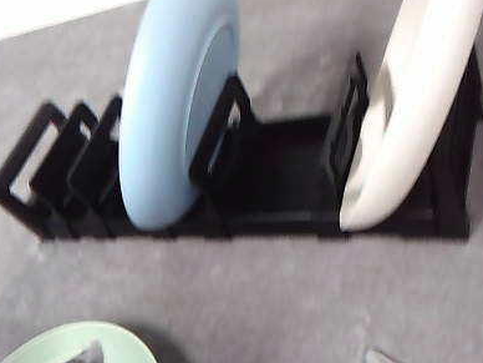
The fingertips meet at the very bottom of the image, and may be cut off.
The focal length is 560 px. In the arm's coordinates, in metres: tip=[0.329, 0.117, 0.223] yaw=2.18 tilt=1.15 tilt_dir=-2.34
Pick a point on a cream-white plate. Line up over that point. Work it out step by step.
Cream-white plate: at (422, 81)
Where the gripper would land: below the image
Error right in the image ≈ 0.070 m
Error up in the image ≈ 0.147 m
Image right, in the arm's axes = (cos(yaw), sin(yaw)) = (cos(2.18), sin(2.18)) = (-0.572, 0.820)
Image up, in the arm's axes = (-sin(yaw), cos(yaw)) = (-0.820, -0.572)
Move = error right × image right + error up × image up = 0.070 × (-0.572, 0.820) + 0.147 × (-0.820, -0.572) = (-0.161, -0.027) m
Goal = tip + move = (0.329, 0.117) + (-0.161, -0.027) = (0.168, 0.090) m
Distance to move = √((-0.161)² + (-0.027)²) = 0.163 m
Lined up before moving (within 0.02 m)? 0.163 ≥ 0.02, so no
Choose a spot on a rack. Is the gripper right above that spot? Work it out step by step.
Rack: at (286, 192)
Where the gripper would land: below the image
Error right in the image ≈ -0.030 m
Error up in the image ≈ 0.264 m
Image right, in the arm's axes = (cos(yaw), sin(yaw)) = (cos(2.18), sin(2.18)) = (-0.572, 0.820)
Image up, in the arm's axes = (-sin(yaw), cos(yaw)) = (-0.820, -0.572)
Move = error right × image right + error up × image up = -0.030 × (-0.572, 0.820) + 0.264 × (-0.820, -0.572) = (-0.199, -0.176) m
Goal = tip + move = (0.329, 0.117) + (-0.199, -0.176) = (0.130, -0.059) m
Distance to move = √((-0.199)² + (-0.176)²) = 0.266 m
Lined up (within 0.02 m)? 0.266 ≥ 0.02, so no
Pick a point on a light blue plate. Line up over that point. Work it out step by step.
Light blue plate: at (179, 91)
Where the gripper would land: below the image
Error right in the image ≈ -0.055 m
Error up in the image ≈ 0.225 m
Image right, in the arm's axes = (cos(yaw), sin(yaw)) = (cos(2.18), sin(2.18)) = (-0.572, 0.820)
Image up, in the arm's axes = (-sin(yaw), cos(yaw)) = (-0.820, -0.572)
Move = error right × image right + error up × image up = -0.055 × (-0.572, 0.820) + 0.225 × (-0.820, -0.572) = (-0.153, -0.174) m
Goal = tip + move = (0.329, 0.117) + (-0.153, -0.174) = (0.176, -0.057) m
Distance to move = √((-0.153)² + (-0.174)²) = 0.232 m
Lined up before moving (within 0.02 m)? 0.232 ≥ 0.02, so no
